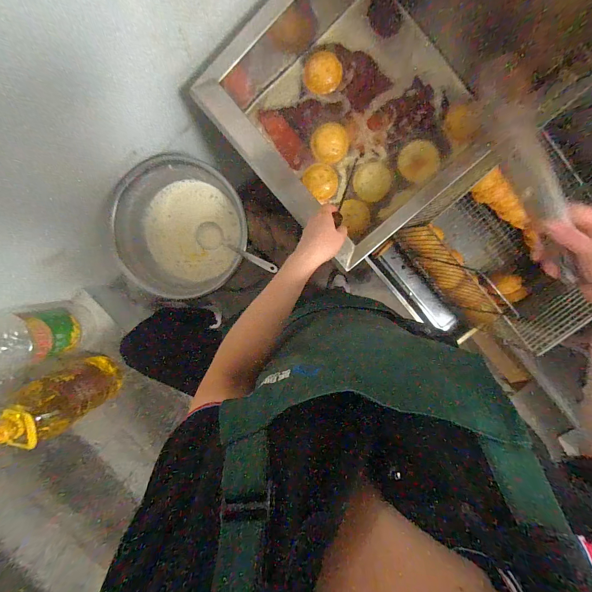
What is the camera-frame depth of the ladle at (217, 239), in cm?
64.5
